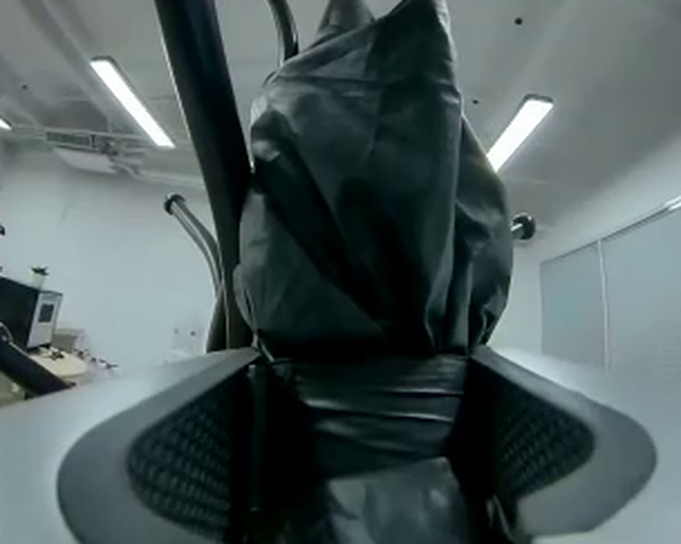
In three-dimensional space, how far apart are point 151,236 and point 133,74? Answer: 2.13 meters
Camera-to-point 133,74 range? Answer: 3.17 meters
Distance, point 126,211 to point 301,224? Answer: 5.33 meters
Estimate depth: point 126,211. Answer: 4.40 meters
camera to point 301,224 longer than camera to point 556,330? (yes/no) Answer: no
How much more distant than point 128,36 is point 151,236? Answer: 1.78 meters
